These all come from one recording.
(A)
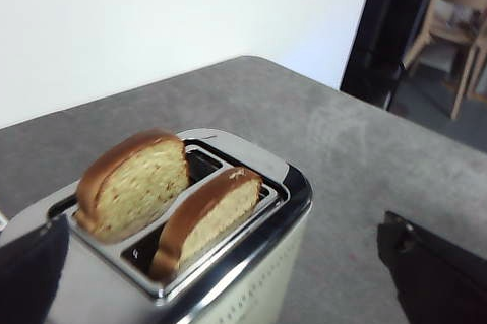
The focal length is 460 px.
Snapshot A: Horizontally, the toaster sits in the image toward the left.
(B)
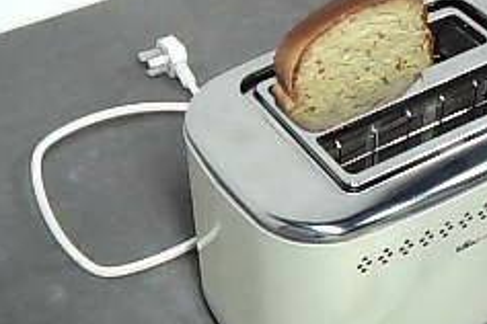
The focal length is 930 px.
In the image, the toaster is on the right.
